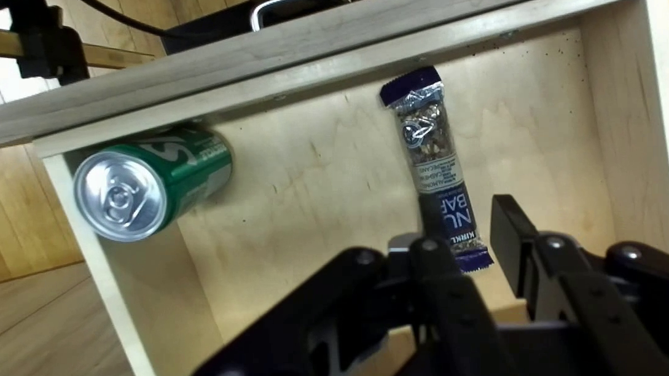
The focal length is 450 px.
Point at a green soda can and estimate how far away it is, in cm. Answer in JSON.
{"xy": [150, 176], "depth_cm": 25.4}
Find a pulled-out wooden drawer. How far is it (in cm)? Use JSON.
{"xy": [557, 65], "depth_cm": 33.4}
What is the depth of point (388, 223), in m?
0.363
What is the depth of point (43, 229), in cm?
112.6
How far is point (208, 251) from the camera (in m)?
0.373
